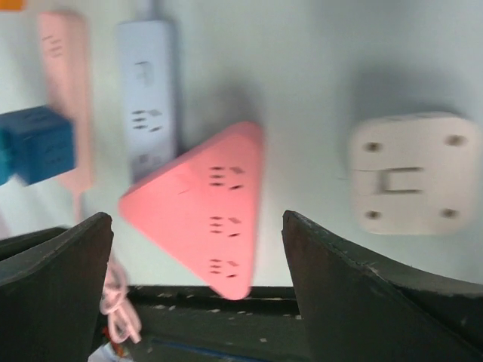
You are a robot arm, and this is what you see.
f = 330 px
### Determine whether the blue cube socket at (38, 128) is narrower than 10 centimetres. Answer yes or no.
Yes.

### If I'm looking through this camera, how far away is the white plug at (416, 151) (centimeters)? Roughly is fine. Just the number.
17

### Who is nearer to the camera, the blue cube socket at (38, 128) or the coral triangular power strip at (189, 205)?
coral triangular power strip

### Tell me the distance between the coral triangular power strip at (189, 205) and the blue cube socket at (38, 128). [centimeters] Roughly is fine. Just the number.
18

